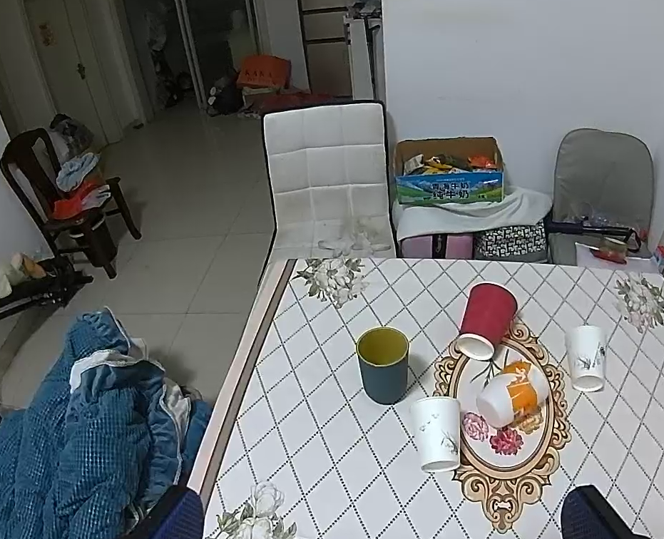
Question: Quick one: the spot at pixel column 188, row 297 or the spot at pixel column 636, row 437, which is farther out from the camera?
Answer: spot at pixel column 188, row 297

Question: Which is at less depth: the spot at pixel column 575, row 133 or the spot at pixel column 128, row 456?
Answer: spot at pixel column 128, row 456

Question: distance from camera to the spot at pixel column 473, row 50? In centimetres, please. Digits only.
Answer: 125

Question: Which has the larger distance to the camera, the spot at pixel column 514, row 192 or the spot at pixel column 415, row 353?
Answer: spot at pixel column 514, row 192

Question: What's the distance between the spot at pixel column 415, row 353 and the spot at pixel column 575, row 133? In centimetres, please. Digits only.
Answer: 112

